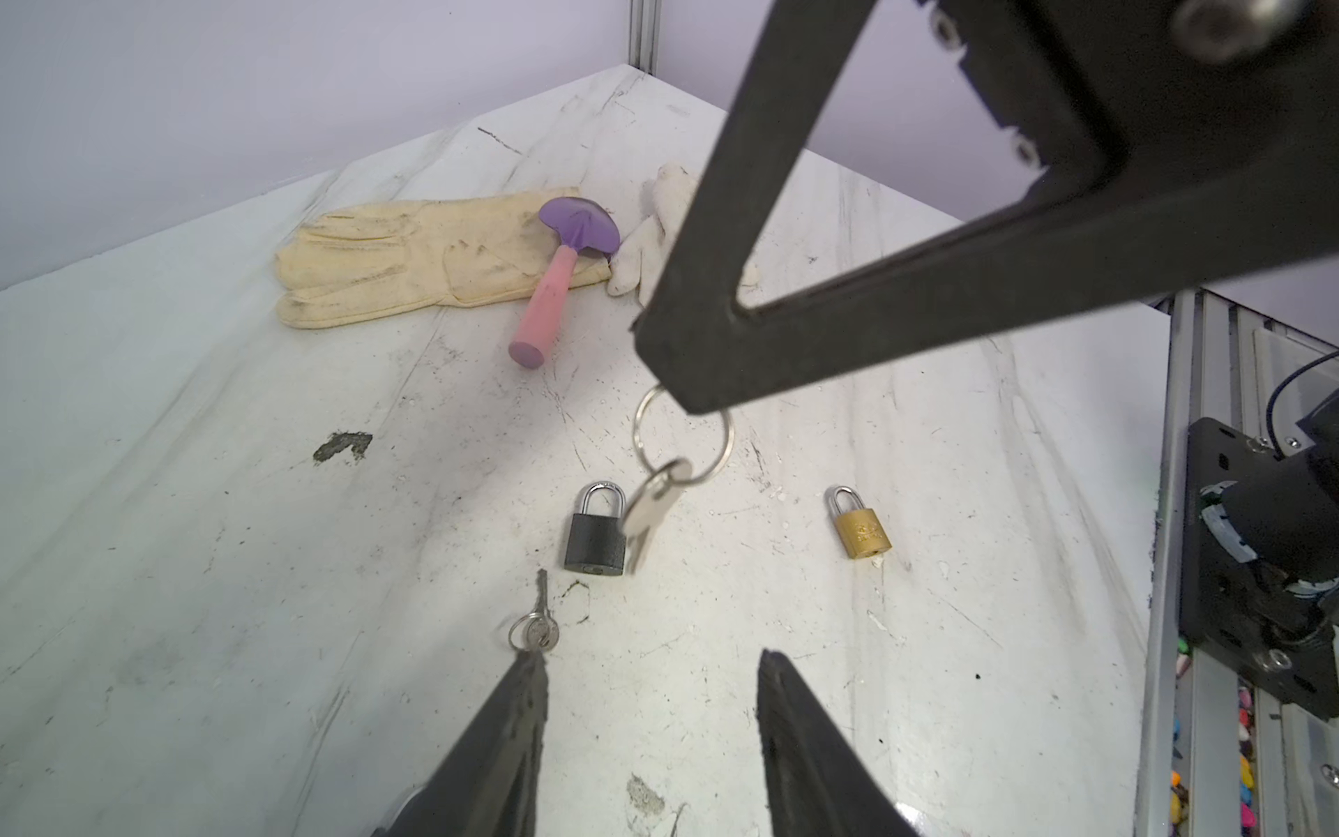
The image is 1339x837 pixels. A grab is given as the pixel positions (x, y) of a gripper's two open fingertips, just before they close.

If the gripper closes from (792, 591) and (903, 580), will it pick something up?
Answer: No

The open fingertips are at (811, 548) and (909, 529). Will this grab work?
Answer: Yes

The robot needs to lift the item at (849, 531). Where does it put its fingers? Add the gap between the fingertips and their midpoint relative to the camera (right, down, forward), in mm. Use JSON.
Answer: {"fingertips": [[828, 543], [892, 529]], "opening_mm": 45, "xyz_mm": [123, 70, 286]}

